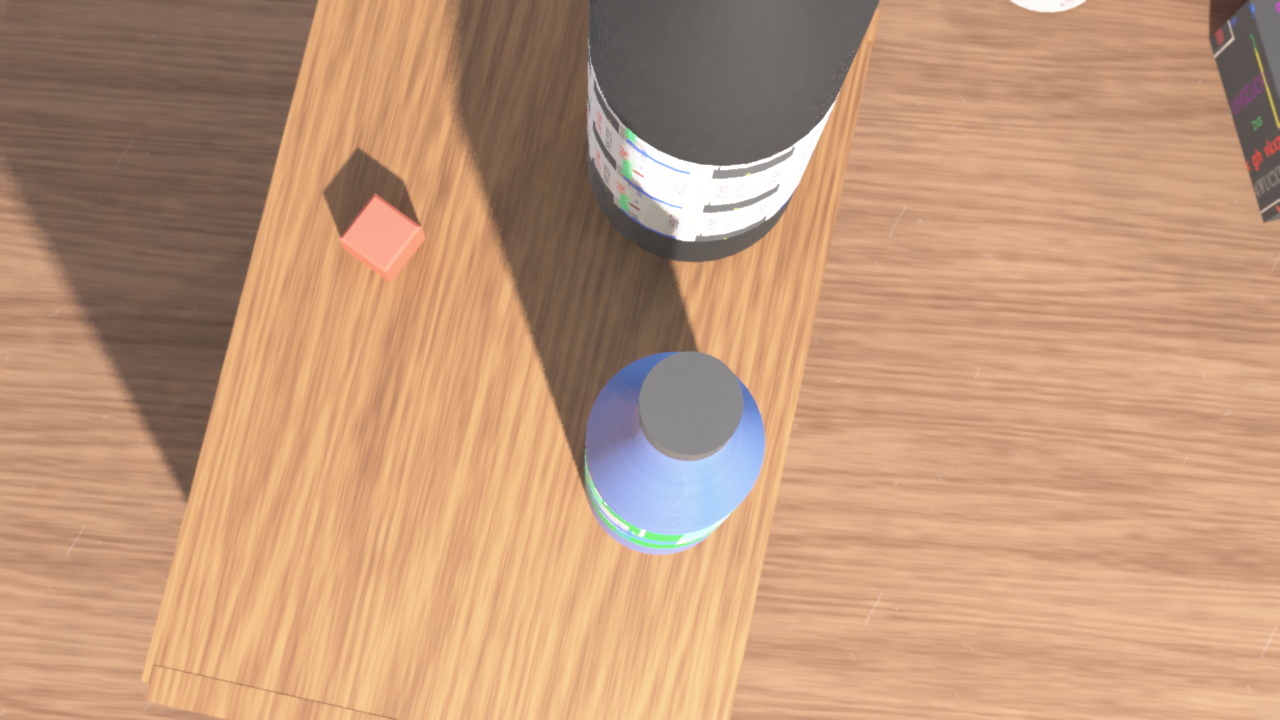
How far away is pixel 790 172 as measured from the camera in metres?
0.698

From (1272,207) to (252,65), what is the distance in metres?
0.638

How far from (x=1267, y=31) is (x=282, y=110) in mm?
599

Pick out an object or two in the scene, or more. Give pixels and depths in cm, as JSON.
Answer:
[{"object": "bottle", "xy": [671, 451], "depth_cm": 55.8}]

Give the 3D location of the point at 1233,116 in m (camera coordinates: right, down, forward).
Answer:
(0.374, -0.153, 1.227)

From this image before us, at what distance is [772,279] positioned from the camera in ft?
2.628

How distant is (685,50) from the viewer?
1.839 feet

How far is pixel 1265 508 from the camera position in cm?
119.1

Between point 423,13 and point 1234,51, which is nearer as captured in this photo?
point 423,13

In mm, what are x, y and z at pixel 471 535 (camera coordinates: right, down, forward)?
(-68, 70, 781)

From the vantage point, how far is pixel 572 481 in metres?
0.786

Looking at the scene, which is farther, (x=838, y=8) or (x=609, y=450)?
(x=609, y=450)

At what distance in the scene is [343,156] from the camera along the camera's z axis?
804mm

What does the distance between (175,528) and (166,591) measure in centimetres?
40.6

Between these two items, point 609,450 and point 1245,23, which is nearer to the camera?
point 609,450

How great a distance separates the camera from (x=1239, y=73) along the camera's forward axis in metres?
1.202

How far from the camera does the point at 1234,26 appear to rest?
119.3 centimetres

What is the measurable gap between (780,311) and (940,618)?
1.420ft
